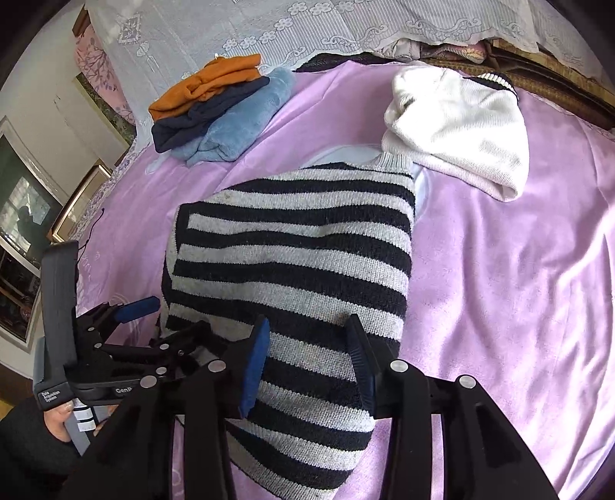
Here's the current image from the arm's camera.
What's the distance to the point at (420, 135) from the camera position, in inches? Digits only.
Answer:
7.4
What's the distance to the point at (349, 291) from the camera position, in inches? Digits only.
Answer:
5.2
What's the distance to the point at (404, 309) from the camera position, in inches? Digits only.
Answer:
5.4
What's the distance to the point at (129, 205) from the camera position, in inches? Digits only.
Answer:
17.3
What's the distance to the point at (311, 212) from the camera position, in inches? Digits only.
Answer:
6.8
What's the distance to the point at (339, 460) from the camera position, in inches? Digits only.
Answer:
3.7
